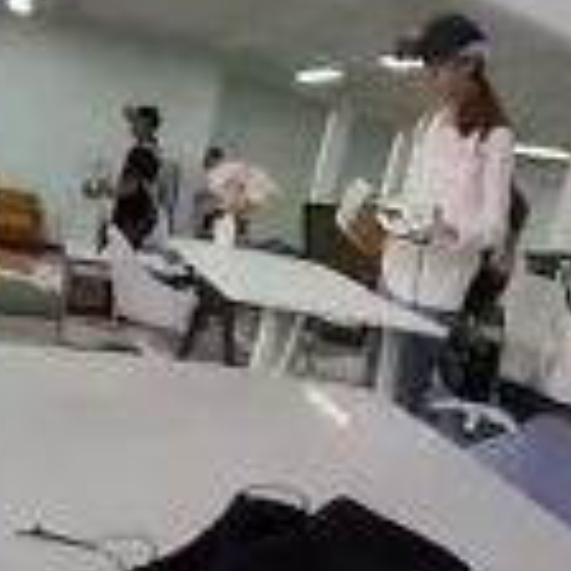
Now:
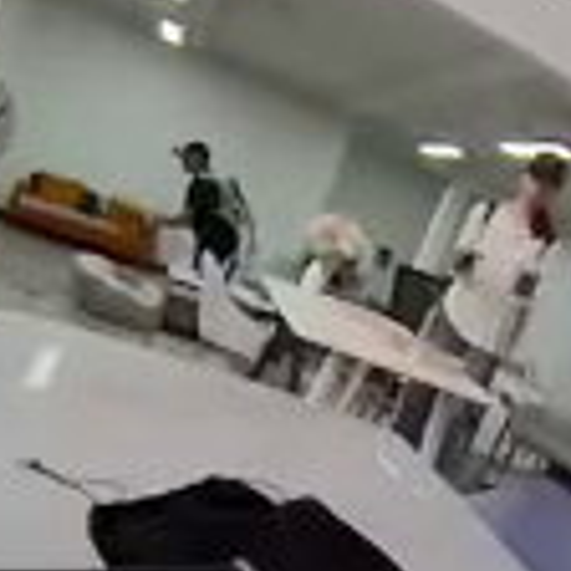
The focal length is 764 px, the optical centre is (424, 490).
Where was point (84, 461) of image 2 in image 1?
[88, 513]
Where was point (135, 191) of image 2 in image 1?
[9, 172]
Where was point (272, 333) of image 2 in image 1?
[197, 299]
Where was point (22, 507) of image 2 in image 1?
out of view
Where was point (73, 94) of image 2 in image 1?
out of view
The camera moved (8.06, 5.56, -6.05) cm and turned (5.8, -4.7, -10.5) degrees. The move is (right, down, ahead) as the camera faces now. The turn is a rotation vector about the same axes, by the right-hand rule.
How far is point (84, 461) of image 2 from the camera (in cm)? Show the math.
Match in image 1: (88, 513)
Lens distortion: too large to triangulate
Depth: about 63.5 cm
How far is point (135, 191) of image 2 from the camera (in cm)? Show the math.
Match in image 1: (9, 172)
Lens distortion: too large to triangulate
Depth: about 542.0 cm
